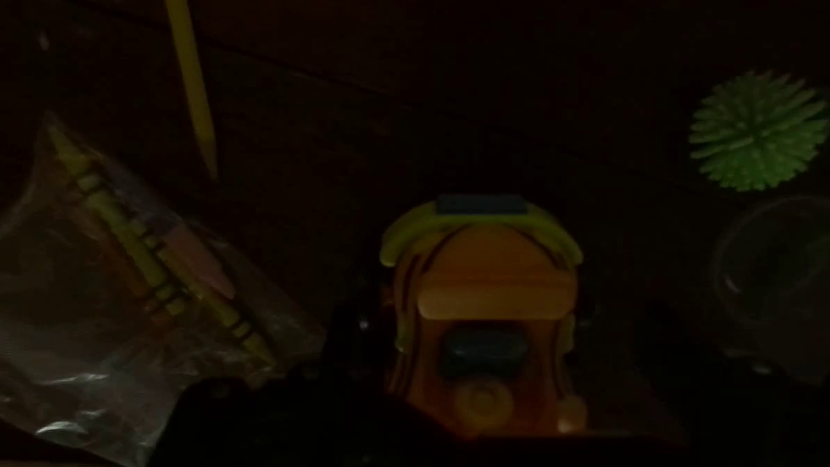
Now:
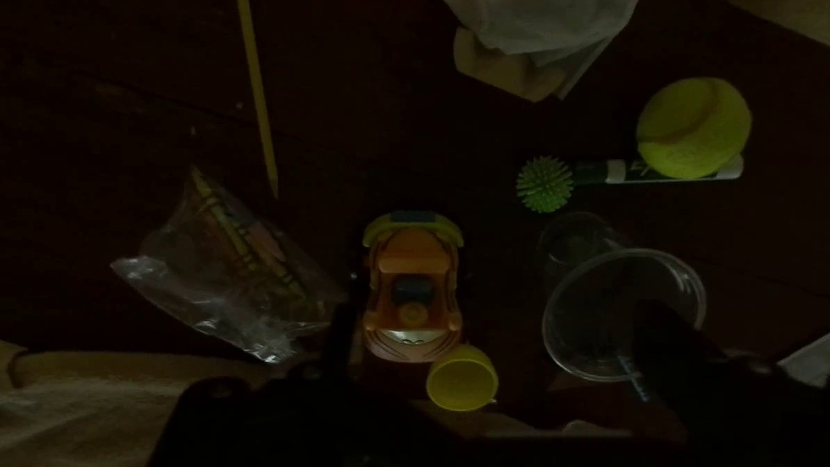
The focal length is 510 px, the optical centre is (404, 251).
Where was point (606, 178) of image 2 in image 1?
out of view
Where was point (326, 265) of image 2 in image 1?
[311, 303]
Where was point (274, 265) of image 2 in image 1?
[214, 304]
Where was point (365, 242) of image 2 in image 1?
[387, 258]
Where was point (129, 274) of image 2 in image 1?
out of view
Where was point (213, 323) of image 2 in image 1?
[84, 421]
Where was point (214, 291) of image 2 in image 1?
[90, 357]
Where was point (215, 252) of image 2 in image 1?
[98, 282]
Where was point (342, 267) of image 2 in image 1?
[340, 308]
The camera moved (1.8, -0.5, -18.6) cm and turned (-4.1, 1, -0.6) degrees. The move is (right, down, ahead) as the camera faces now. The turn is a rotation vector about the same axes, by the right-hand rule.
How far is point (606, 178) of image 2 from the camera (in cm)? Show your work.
Match in image 1: out of view, so can't triangulate
Depth by eye: about 36.2 cm
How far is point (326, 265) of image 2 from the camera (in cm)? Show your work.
Match in image 1: (311, 303)
Lens distortion: small
With the camera's turn undone = (311, 303) rotated by (4.1, -1, 0.6) degrees = (302, 265)
Disparity in x = 302 - 326 = -24 px
Pixels from centre = 302 - 404 = -102 px
Depth = (focal length * move right - pixels from centre * move ahead) / disparity = (510 * 1.8 - (-102) * (-18.6)) / (-24) = (918 - 1897.2) / (-24) = -979.2 / (-24) = 40.8 cm
